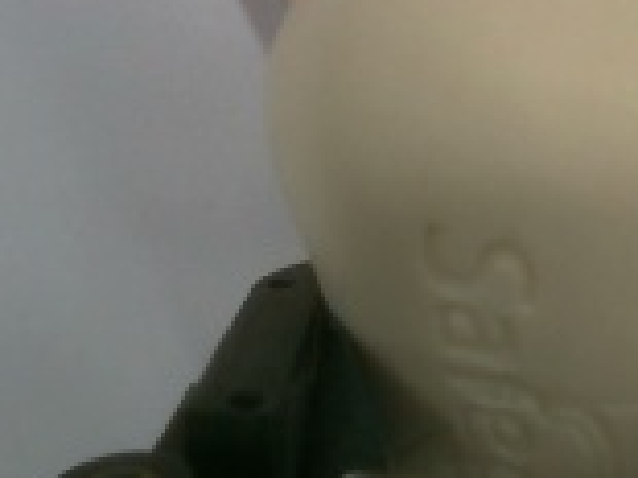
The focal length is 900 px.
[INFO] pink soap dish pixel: No pink soap dish visible
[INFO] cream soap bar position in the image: column 557, row 286
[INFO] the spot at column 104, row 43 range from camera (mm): 156
